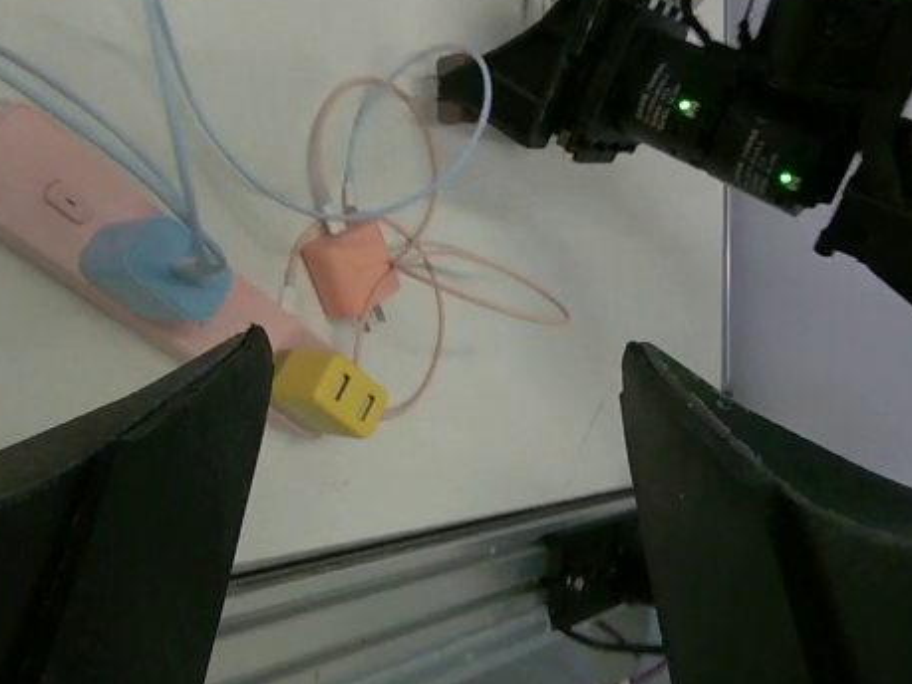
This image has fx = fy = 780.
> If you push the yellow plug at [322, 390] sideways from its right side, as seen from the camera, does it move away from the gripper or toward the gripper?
away from the gripper
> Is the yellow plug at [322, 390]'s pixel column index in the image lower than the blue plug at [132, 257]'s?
no
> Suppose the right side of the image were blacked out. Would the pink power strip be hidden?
no
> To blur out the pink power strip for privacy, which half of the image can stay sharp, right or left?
right
